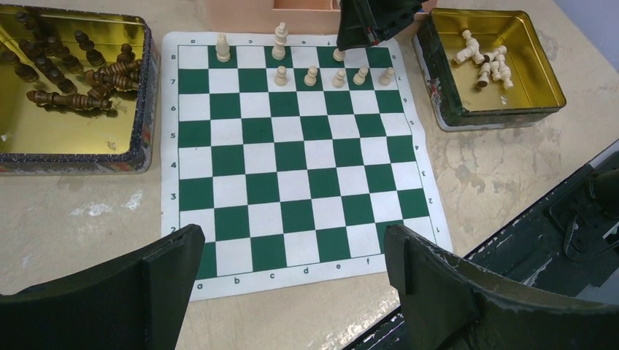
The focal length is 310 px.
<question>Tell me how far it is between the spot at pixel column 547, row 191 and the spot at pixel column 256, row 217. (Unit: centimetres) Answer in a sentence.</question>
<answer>Taking depth into account, the spot at pixel column 547, row 191 and the spot at pixel column 256, row 217 are 40.7 cm apart.</answer>
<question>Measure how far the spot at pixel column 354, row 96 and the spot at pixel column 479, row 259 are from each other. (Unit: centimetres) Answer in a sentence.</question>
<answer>Measured in 3D, the distance from the spot at pixel column 354, row 96 to the spot at pixel column 479, row 259 is 26.4 cm.</answer>
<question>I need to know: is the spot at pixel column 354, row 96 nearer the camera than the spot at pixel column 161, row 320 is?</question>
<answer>No</answer>
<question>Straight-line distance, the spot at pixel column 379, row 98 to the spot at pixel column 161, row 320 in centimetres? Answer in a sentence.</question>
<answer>The segment joining the spot at pixel column 379, row 98 and the spot at pixel column 161, row 320 has a length of 39.4 cm.</answer>
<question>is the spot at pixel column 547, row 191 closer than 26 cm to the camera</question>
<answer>No</answer>
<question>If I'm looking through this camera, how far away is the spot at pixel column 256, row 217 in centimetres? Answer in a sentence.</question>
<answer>Relative to the camera, the spot at pixel column 256, row 217 sits at a depth of 35.3 cm.</answer>
